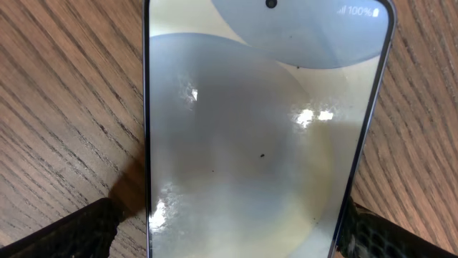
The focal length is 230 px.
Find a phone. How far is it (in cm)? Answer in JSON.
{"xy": [262, 69], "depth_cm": 7.9}
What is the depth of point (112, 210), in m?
0.093
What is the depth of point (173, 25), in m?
0.076
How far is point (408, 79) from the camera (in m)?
0.085
